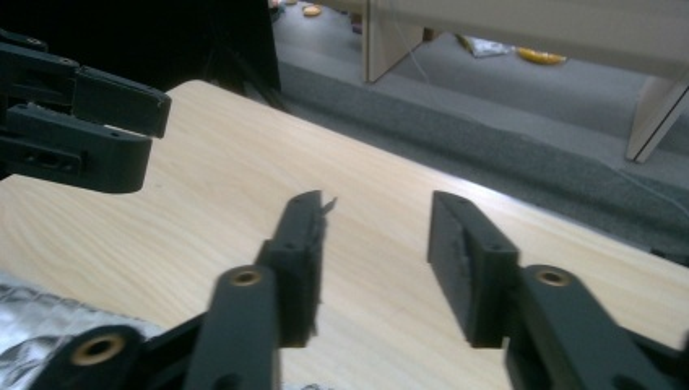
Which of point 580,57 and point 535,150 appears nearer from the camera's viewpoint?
point 580,57

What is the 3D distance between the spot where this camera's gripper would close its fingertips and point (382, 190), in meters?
0.307

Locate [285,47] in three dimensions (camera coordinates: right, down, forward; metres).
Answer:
(-0.347, -0.870, 2.088)

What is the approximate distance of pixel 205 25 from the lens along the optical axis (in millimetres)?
1331

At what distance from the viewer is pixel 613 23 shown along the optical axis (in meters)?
1.120

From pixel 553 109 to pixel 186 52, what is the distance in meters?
1.545

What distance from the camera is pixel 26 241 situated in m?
0.387

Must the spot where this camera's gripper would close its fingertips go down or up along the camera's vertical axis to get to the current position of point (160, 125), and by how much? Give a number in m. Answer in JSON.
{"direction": "up", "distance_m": 0.042}

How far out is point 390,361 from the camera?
285 mm

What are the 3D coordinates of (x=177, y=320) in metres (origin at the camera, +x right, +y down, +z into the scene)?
(-0.150, 0.114, 0.317)

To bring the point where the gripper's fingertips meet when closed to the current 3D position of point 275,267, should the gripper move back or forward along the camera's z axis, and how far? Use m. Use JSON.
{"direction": "back", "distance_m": 0.041}

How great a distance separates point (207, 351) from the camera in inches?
1.94

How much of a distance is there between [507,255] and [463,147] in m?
1.436

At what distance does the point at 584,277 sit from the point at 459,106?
4.559ft

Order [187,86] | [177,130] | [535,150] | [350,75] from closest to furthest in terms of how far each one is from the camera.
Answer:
[177,130], [187,86], [535,150], [350,75]

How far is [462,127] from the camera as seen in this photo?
1.499m

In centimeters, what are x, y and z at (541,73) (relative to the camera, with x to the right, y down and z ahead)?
(99.4, -60.7, 176.2)

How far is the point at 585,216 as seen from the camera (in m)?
1.156

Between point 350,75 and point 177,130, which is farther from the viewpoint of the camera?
point 350,75

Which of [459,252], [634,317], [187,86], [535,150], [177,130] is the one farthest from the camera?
[535,150]

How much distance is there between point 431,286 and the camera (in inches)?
12.96

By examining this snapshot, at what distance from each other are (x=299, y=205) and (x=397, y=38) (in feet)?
6.050

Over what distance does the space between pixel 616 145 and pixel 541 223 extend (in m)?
1.346

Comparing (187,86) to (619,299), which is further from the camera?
(187,86)

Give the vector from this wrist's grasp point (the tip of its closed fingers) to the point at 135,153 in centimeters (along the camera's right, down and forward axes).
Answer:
(-7.9, -2.1, 0.7)

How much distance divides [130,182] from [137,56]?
1.270m

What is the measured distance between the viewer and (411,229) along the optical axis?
0.376 m
